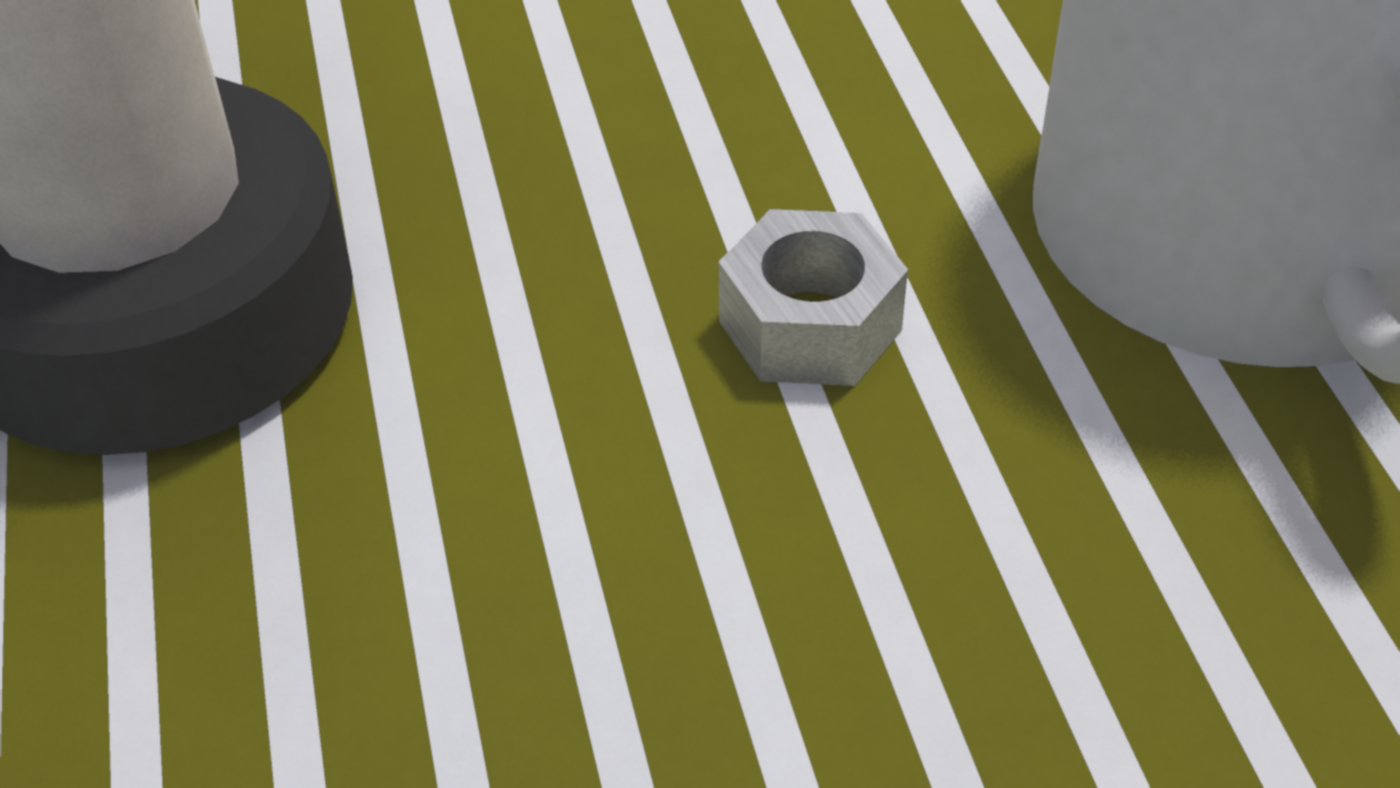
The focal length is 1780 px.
Question: Please tell me the depth of the spot at (1301,17) as seen from the camera. Answer in millimetres. No need to be exact.
Answer: 294 millimeters

Question: Find the depth of the nut at (818,267). Answer in millimetres. No need to be exact.
Answer: 362 millimeters

Question: Who's farther from the camera here, the spot at (607,231) or the spot at (265,301)?
Answer: The spot at (607,231)

Question: Compute the depth of the spot at (852,182) in camera coordinates. Answer in millimetres. No need to be exact.
Answer: 390 millimeters

Question: Find the depth of the spot at (454,519). Answer in millimetres. No need to be exact.
Answer: 328 millimeters

Question: Less than 230 millimeters between the lens and the spot at (310,221)? Yes or no?
Answer: No

Question: What's the camera depth reading for the spot at (268,683), in millimetres? No need to be exact.
Answer: 304 millimeters

Question: Estimate the true distance between the nut at (818,267) and the spot at (265,301). Answer in millimetres. No need to be exact.
Answer: 110 millimeters

